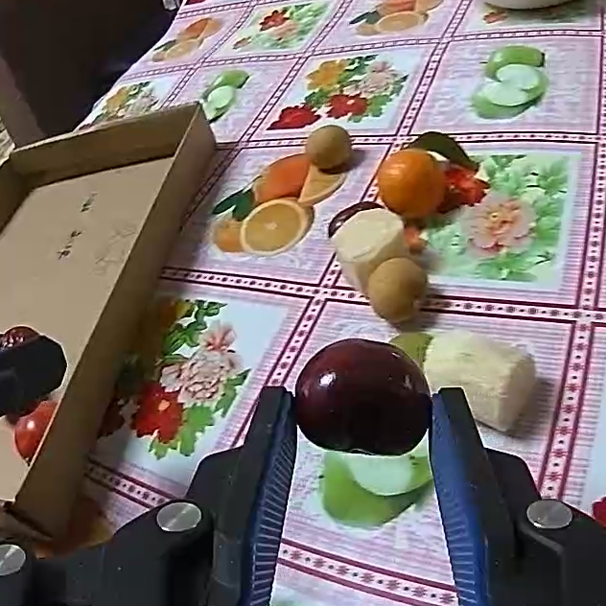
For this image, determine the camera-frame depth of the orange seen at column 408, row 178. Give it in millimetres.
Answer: 284 millimetres
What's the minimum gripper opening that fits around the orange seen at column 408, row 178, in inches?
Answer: 1.3 inches
